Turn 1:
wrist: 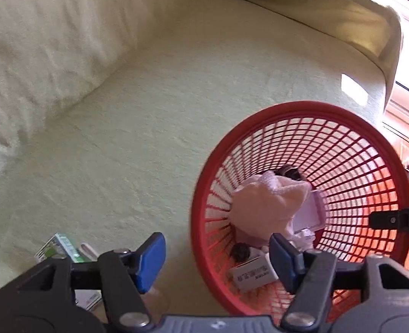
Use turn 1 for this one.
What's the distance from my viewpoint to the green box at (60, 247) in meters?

0.363

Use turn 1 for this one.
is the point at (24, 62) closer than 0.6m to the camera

Yes.

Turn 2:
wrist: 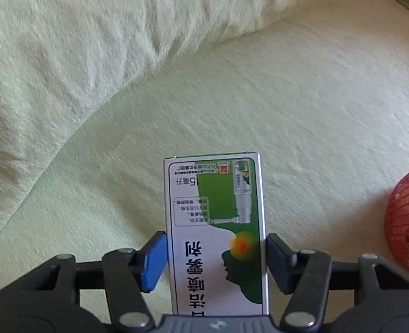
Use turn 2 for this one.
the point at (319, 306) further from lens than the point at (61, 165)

No.

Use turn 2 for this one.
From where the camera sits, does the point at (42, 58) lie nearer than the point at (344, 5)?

Yes.

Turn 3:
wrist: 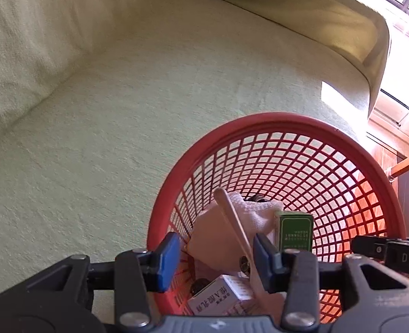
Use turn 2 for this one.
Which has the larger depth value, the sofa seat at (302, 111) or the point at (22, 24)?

sofa seat at (302, 111)

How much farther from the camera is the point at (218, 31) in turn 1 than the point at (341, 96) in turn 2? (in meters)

0.239

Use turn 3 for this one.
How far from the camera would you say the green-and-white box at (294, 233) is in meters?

0.229

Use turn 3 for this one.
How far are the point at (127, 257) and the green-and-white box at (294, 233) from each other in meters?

0.172

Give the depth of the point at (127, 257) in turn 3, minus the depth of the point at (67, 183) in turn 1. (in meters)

-0.344

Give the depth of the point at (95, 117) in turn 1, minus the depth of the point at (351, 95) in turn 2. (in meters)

0.106

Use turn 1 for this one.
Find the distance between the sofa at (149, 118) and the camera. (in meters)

0.503

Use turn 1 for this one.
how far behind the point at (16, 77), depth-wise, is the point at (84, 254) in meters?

0.074

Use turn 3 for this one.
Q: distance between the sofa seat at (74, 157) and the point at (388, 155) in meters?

1.161

